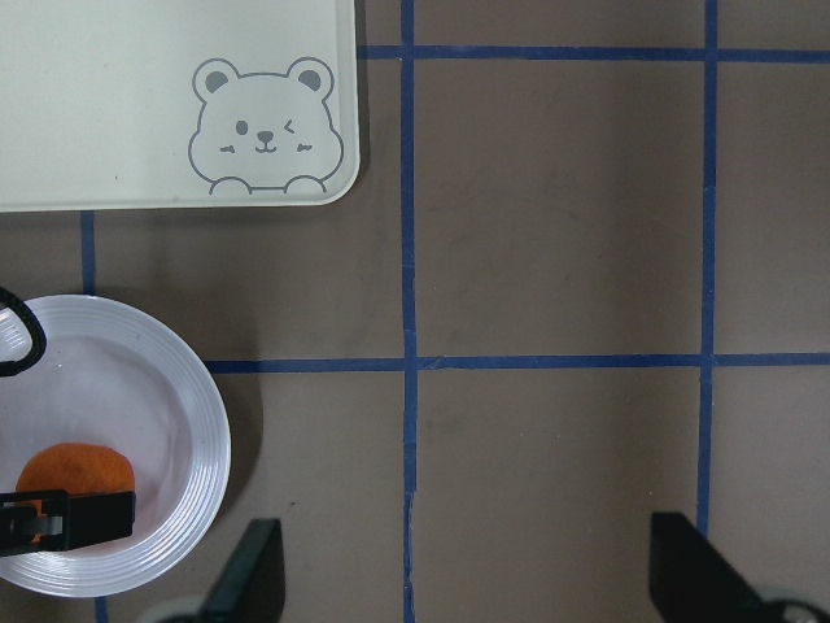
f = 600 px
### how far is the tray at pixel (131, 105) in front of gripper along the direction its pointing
0.311 m

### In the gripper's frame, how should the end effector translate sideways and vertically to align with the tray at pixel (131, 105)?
left by 0.227 m, then up by 0.178 m

